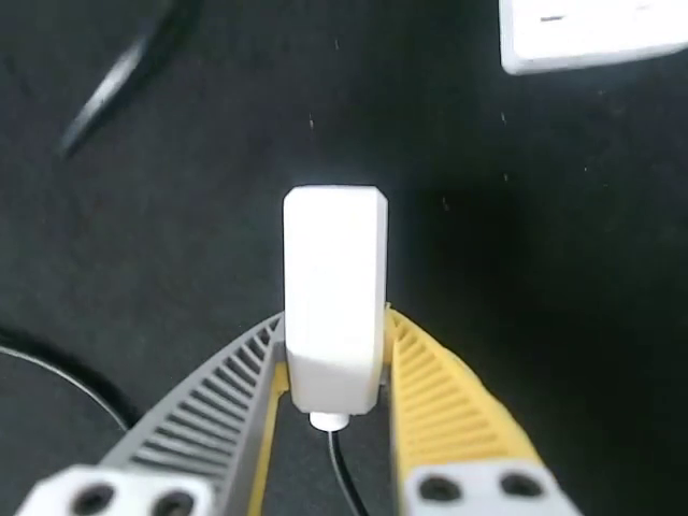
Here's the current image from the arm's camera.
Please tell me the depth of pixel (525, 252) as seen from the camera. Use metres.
0.144 m.

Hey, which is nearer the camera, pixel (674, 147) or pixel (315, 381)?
Pixel (315, 381).

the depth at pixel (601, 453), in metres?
0.142 m.

